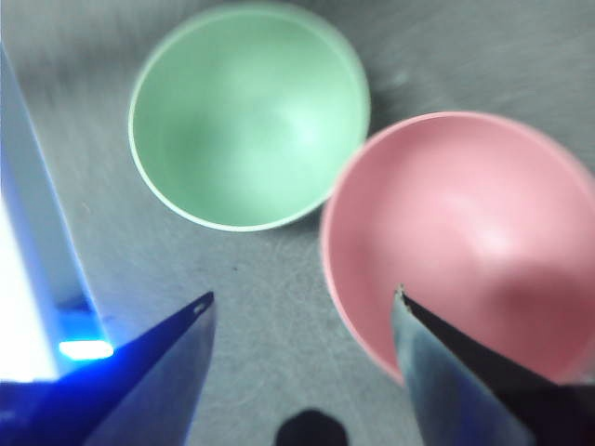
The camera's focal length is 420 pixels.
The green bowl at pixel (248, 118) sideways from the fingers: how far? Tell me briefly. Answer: Roughly 0.04 meters left for the green bowl at pixel (248, 118).
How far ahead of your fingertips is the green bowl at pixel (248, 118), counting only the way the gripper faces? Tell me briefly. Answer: Still 0.22 meters.
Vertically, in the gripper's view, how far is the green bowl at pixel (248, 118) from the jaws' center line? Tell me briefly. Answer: You need 0.03 meters up.
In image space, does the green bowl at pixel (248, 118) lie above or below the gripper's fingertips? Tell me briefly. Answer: In the photo, the green bowl at pixel (248, 118) is above the gripper's fingertips.
